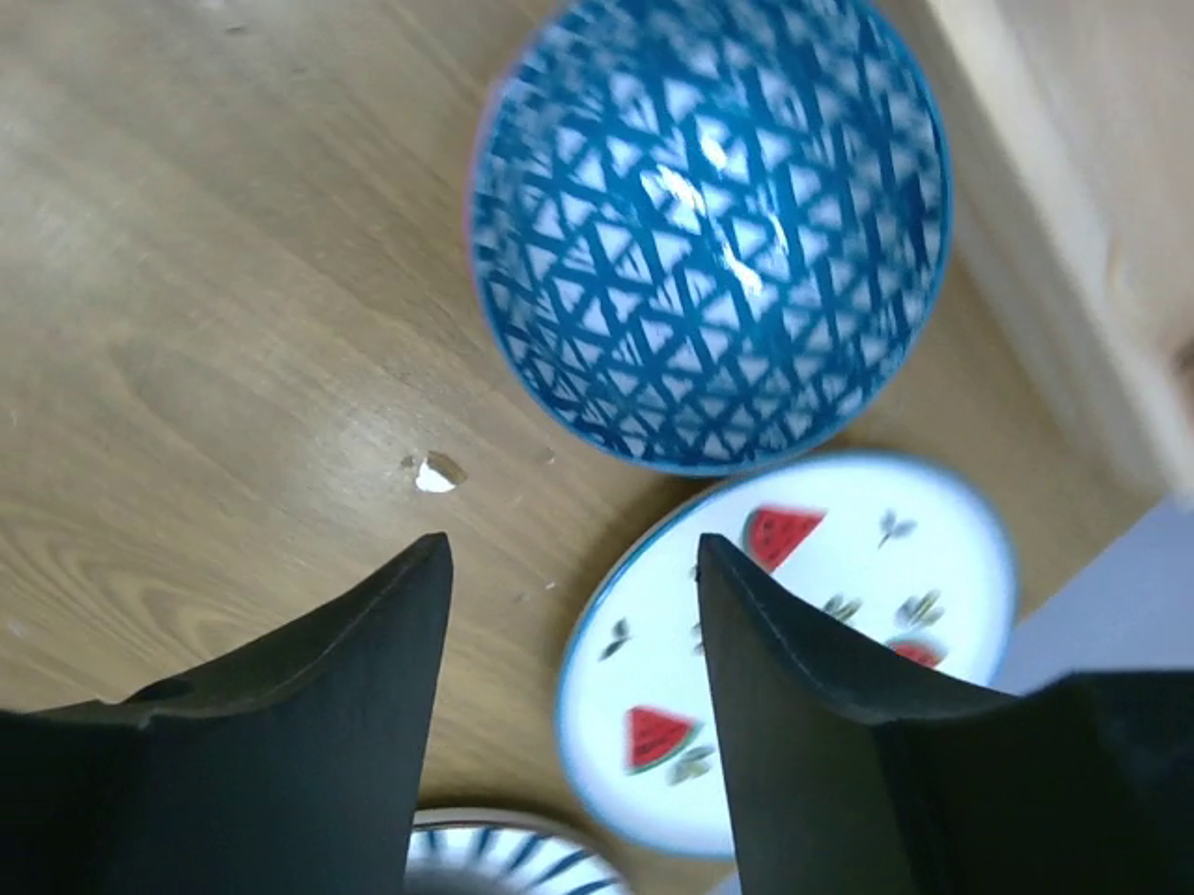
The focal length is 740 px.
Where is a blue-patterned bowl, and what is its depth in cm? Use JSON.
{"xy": [711, 215], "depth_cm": 21.6}
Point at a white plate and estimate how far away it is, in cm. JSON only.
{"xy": [905, 550], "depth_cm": 30.9}
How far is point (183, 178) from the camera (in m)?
0.201
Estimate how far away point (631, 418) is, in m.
0.196
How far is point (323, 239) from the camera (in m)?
0.216
